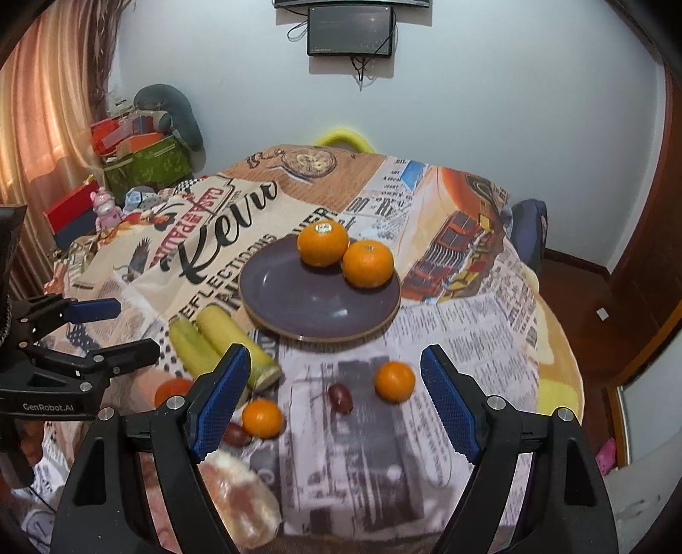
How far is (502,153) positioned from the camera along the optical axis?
109.6 cm

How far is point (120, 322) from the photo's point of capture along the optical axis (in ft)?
0.80

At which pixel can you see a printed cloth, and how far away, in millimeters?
(470,320), 293 millimeters

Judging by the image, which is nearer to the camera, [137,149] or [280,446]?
[280,446]

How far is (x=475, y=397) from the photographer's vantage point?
0.07 m

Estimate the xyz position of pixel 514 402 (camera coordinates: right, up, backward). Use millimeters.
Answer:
(184, -131, -212)

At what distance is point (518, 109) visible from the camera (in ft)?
3.00

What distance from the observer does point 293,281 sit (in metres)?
0.33

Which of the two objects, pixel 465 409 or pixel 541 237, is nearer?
pixel 465 409

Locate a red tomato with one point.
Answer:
(170,390)

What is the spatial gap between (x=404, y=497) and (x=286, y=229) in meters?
0.40

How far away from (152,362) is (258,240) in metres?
0.28

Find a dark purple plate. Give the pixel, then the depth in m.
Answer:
(298, 307), 0.299 m

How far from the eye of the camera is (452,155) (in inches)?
46.76

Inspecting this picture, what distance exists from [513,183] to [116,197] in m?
2.33

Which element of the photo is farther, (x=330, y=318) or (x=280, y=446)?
(x=330, y=318)

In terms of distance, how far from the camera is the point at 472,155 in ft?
3.81

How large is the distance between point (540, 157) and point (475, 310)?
4.479 ft

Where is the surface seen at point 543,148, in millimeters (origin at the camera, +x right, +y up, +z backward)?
(1096, 699, -993)

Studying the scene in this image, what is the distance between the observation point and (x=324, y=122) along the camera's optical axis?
1213mm
